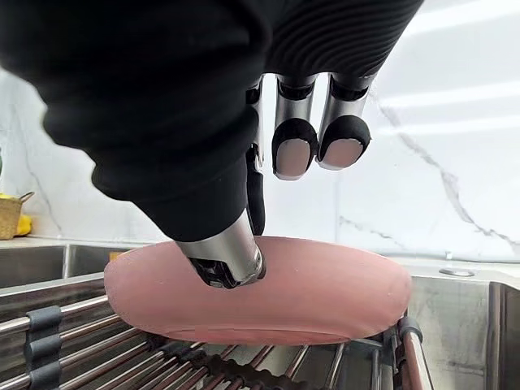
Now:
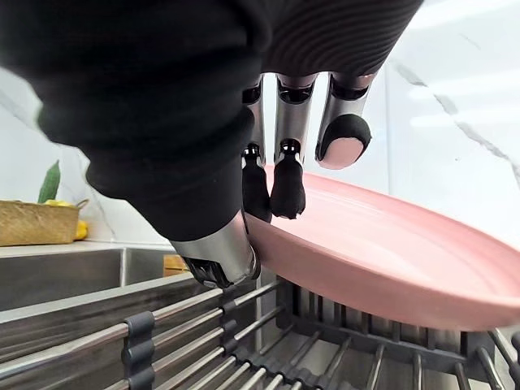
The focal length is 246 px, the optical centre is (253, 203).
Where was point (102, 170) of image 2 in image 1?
on the gripper
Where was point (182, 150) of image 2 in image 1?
on the gripper
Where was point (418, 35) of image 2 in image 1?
hidden
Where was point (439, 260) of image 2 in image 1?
hidden
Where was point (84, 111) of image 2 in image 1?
on the gripper
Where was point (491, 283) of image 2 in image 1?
hidden
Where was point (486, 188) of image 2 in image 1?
[418, 195]
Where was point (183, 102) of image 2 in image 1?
on the gripper
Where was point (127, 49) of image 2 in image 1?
on the gripper
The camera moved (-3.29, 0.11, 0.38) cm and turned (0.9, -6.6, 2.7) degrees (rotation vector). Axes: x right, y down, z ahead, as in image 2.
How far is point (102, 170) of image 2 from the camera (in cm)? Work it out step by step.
Match in image 1: it moves with the camera, so can't triangulate
Depth by eye ≈ 5.6 cm
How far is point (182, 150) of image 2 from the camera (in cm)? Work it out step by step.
Match in image 1: it moves with the camera, so can't triangulate
Depth by eye ≈ 5.4 cm
